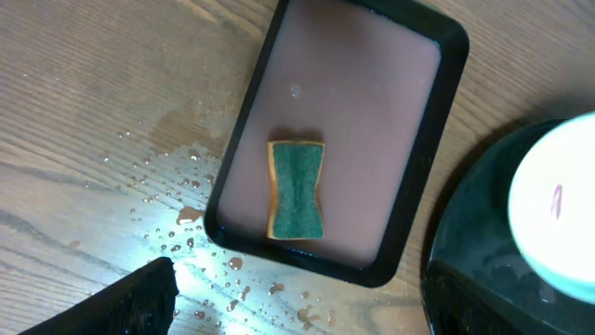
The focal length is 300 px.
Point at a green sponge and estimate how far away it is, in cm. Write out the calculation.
Position in the image: (296, 156)
Edges: (296, 140), (296, 238)
Size in pixels = 238 - 140 = 98 px
Real size ≈ 9.0 cm
Depth = focal length · real size / size in pixels = 300 · 9.0 / 98 = 27.6 cm
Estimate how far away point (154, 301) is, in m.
0.083
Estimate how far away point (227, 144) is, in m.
0.293
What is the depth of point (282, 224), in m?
0.278
